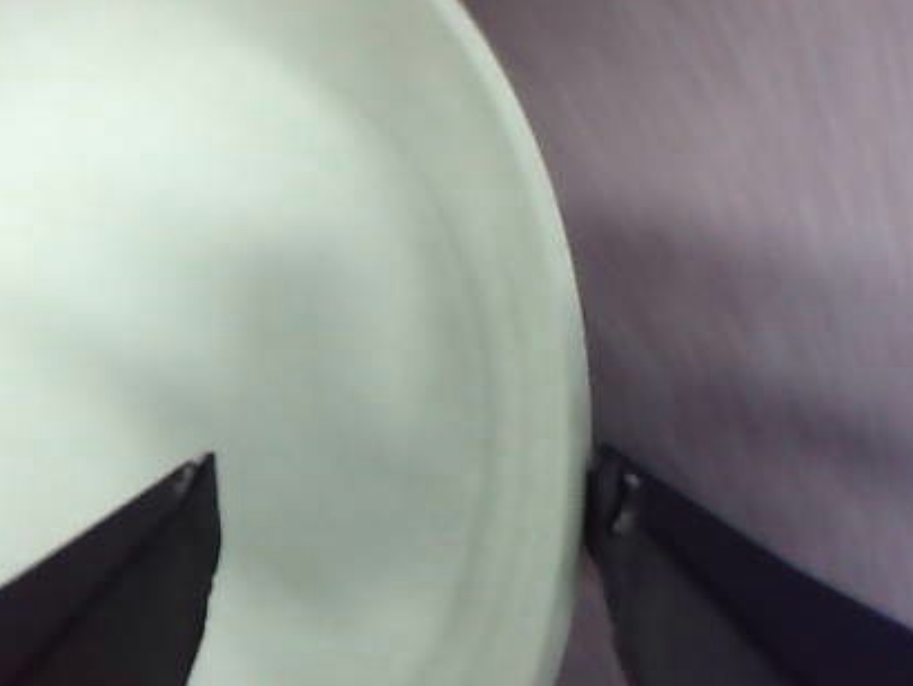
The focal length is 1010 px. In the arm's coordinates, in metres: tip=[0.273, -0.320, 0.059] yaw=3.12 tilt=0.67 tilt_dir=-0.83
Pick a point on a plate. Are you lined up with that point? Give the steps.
Plate: pixel (199, 188)
Going straight down, the gripper lands at: (516, 465)
Error right in the picture ≈ -0.070 m
Error up in the picture ≈ 0.053 m
Picture right, in the arm's axes = (cos(yaw), sin(yaw)) = (cos(3.12), sin(3.12)) = (-1.000, 0.022)
Picture up, in the arm's axes = (-sin(yaw), cos(yaw)) = (-0.022, -1.000)
Move = error right × picture right + error up × picture up = -0.070 × (-1.000, 0.022) + 0.053 × (-0.022, -1.000) = (0.069, -0.055) m
Target = tip + move = (0.273, -0.320) + (0.069, -0.055) = (0.342, -0.375) m
Length of the move = √(0.069² + (-0.055)²) = 0.088 m
Lined up (within 0.02 m)? 0.088 ≥ 0.02, so no
